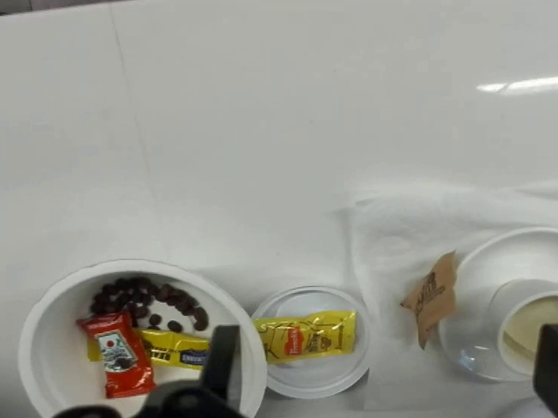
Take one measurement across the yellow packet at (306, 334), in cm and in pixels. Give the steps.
Actual span: about 3.0 cm
Endpoints: (304, 316), (309, 358)
Span in pixels = sqrt((309 - 304)^2 + (358 - 316)^2) = 42 px
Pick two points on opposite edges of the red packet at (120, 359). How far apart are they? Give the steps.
Actual span: about 5.9 cm
Endpoints: (104, 316), (134, 395)
Span in pixels = sqrt((134 - 104)^2 + (395 - 316)^2) = 85 px
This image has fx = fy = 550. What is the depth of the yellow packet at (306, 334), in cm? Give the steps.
Distance from the camera = focal length * actual span / span in pixels = 550 * 3.0 / 42 = 39.3 cm
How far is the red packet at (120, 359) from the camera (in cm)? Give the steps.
Distance from the camera = focal length * actual span / span in pixels = 550 * 5.9 / 85 = 38.2 cm
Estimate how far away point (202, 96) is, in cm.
32.7
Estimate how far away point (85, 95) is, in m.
0.33
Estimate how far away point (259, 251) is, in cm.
36.8
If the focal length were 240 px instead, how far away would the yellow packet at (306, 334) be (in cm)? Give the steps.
Distance from the camera = focal length * actual span / span in pixels = 240 * 3.0 / 42 = 17.1 cm
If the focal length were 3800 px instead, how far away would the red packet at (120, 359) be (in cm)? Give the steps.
Distance from the camera = focal length * actual span / span in pixels = 3800 * 5.9 / 85 = 263.8 cm
